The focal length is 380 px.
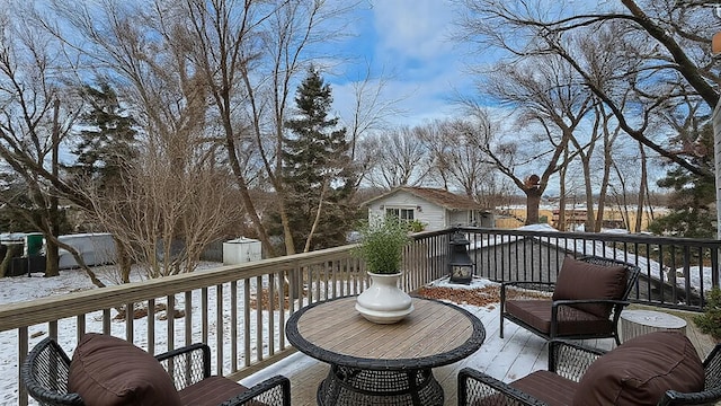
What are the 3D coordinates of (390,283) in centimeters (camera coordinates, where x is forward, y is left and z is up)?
(235, -18, -49)

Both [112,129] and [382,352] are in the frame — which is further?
[112,129]

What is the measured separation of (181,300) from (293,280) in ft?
26.3

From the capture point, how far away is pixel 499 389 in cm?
159

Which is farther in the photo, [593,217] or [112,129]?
[593,217]

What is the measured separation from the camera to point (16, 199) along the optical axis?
10.6 metres

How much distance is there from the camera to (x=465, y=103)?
15.1 m

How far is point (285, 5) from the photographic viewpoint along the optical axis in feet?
30.0

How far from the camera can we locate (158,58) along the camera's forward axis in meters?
8.57

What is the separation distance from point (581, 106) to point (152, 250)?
14376 mm

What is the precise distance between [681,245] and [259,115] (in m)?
9.60

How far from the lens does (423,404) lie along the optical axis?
82.2 inches

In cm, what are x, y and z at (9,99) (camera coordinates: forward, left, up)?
(900, 825, 242)

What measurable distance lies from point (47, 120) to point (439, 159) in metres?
16.5

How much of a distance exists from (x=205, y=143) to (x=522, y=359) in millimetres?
7646

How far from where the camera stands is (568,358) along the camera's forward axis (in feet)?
7.30

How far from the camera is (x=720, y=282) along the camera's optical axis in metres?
4.65

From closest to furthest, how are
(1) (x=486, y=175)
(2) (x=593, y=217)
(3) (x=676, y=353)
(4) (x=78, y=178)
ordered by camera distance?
1. (3) (x=676, y=353)
2. (4) (x=78, y=178)
3. (2) (x=593, y=217)
4. (1) (x=486, y=175)

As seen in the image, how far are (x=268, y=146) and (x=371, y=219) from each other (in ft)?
31.2

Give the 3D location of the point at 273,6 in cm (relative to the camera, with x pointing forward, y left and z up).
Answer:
(896, 204, 460)

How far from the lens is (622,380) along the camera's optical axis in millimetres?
1196

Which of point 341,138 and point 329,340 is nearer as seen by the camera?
point 329,340

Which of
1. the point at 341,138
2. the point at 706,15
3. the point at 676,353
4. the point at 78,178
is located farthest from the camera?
the point at 341,138
